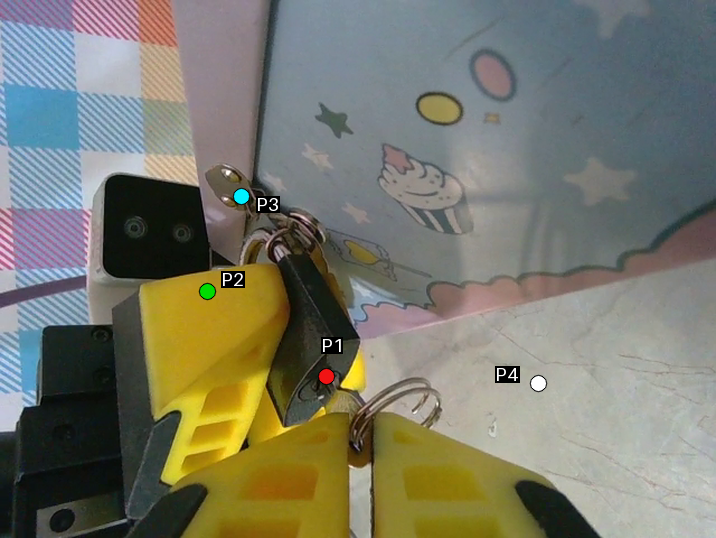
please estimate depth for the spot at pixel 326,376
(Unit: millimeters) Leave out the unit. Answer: 97
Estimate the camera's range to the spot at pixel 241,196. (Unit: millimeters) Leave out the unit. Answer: 107
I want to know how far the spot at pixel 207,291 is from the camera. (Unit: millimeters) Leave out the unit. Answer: 100
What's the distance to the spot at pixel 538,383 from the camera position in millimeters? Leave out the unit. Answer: 201
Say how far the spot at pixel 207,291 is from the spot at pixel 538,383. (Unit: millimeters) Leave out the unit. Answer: 163
